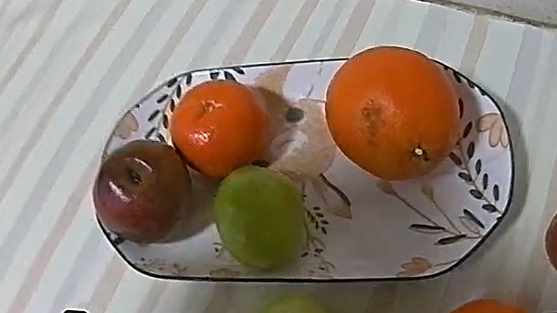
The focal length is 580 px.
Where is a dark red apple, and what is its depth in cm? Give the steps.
Position in the image: (143, 191)
Edge pixels: (142, 140), (142, 242)
Span in pixels = 242 − 140 = 102 px
Actual span ≈ 6.2 cm
Distance = focal length × actual span ÷ span in pixels = 580 × 6.2 ÷ 102 = 35.3 cm
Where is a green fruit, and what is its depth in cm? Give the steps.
Position in the image: (261, 217)
Edge pixels: (244, 166), (278, 271)
Span in pixels = √((278 − 244)² + (271 − 166)²) = 110 px
Actual span ≈ 6.3 cm
Distance = focal length × actual span ÷ span in pixels = 580 × 6.3 ÷ 110 = 33.2 cm
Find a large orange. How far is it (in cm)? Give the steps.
Position in the image: (393, 112)
Edge pixels: (344, 62), (442, 160)
Span in pixels = √((442 − 344)² + (160 − 62)²) = 139 px
Actual span ≈ 7.9 cm
Distance = focal length × actual span ÷ span in pixels = 580 × 7.9 ÷ 139 = 33.0 cm
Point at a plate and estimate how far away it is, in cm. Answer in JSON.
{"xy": [488, 181], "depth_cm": 33.9}
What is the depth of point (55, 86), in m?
0.474
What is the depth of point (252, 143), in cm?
36.0
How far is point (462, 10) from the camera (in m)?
0.432
